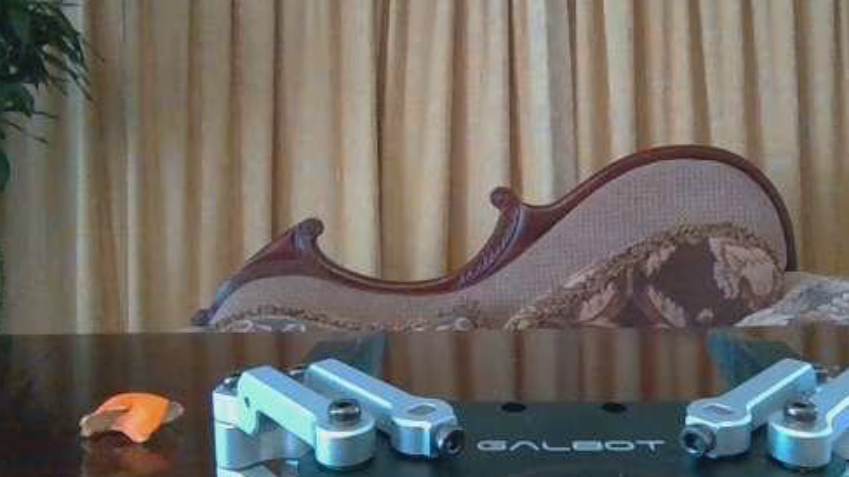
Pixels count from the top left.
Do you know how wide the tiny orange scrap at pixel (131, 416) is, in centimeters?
3.2
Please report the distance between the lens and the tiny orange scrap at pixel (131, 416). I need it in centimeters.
43.7
